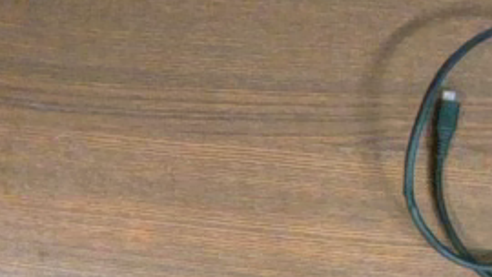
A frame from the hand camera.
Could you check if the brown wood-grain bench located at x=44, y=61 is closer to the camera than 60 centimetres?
yes
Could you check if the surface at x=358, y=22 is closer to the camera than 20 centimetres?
no
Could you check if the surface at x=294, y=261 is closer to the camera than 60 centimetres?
yes
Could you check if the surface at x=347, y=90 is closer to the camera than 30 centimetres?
no
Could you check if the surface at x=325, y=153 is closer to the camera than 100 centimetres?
yes
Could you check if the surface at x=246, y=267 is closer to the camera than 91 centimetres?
yes
